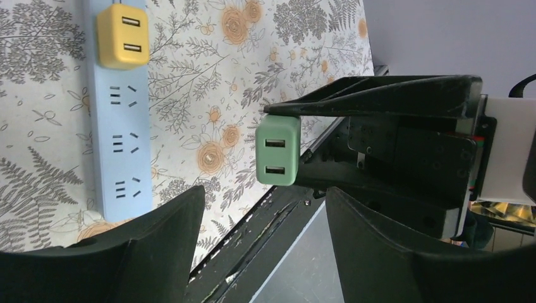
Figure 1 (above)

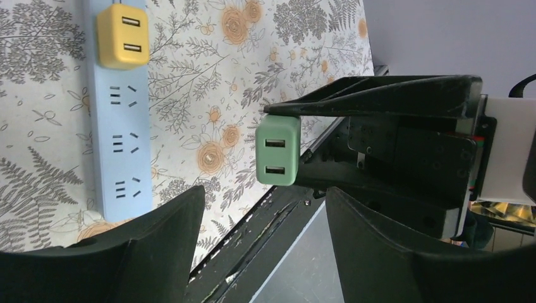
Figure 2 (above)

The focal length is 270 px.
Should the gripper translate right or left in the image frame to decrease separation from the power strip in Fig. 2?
left
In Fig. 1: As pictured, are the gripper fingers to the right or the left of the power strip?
right
